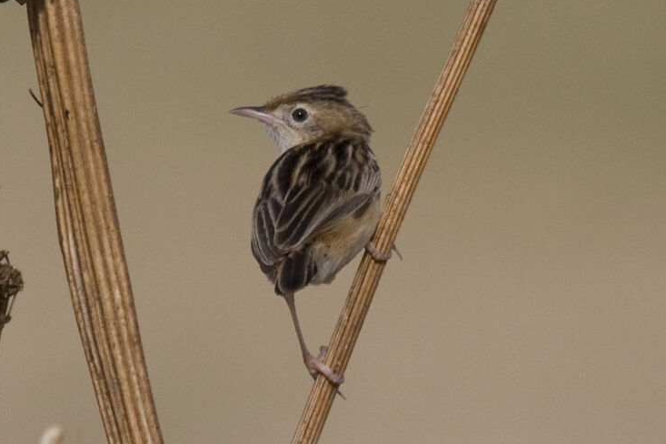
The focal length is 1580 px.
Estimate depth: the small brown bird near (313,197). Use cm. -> 35 centimeters
